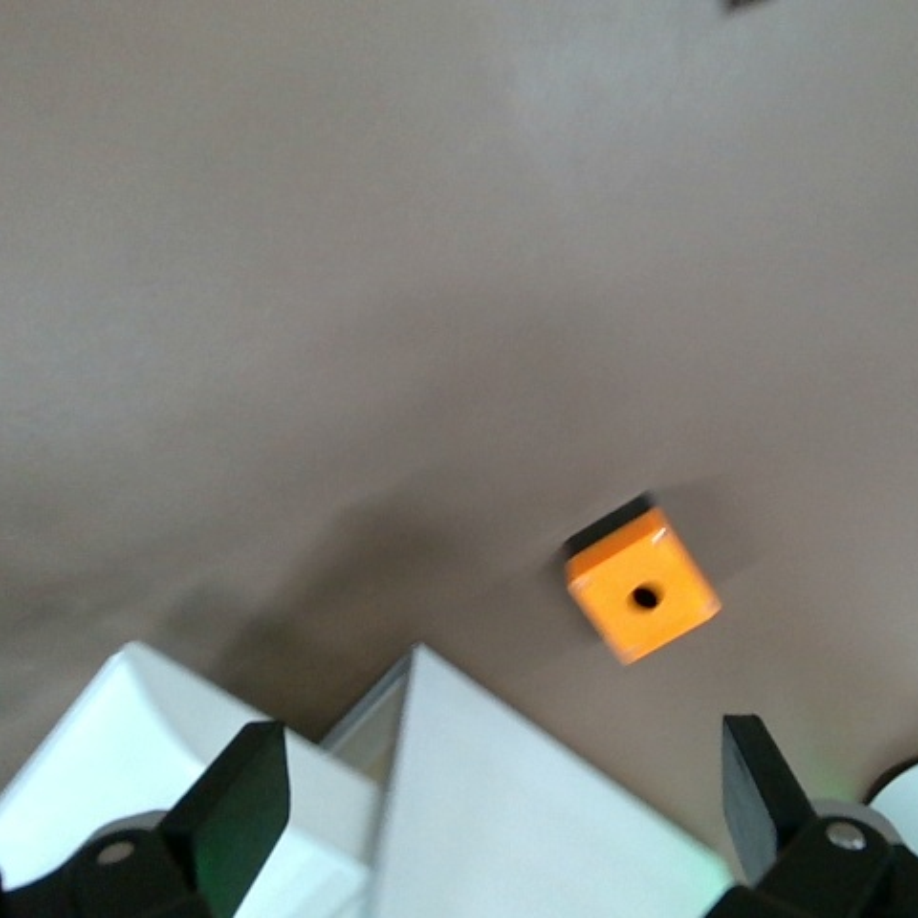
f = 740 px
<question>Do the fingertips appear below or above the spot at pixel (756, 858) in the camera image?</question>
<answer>above</answer>
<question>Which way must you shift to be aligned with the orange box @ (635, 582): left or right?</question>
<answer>right</answer>
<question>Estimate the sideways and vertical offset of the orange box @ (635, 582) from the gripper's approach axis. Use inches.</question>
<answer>right: 2.7; down: 2.3</answer>
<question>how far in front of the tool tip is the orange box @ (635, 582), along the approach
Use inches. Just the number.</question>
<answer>12.7</answer>
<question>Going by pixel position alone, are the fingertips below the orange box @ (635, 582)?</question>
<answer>yes</answer>
